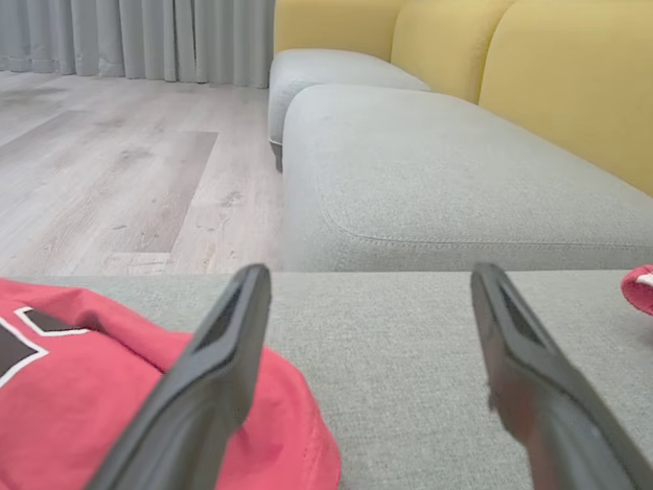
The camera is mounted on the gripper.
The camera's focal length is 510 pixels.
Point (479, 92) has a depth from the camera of 1611 mm.
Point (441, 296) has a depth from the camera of 382 mm.
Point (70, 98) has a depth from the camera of 2688 mm.
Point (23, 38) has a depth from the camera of 3237 mm.
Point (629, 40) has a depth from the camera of 911 mm.
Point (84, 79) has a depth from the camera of 3221 mm.
